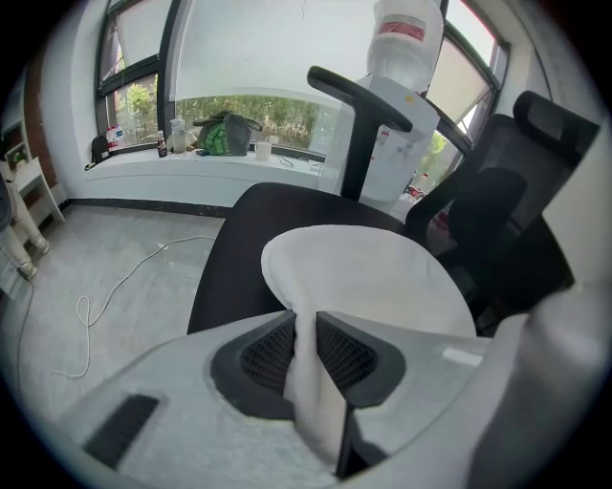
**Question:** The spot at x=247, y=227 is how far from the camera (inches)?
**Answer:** 8 in

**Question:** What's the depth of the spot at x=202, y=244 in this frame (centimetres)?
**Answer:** 71 cm

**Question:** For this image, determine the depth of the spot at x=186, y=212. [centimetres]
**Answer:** 82 cm

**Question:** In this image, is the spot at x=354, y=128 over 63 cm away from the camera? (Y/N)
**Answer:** N

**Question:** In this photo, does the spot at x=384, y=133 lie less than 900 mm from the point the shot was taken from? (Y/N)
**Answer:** Y

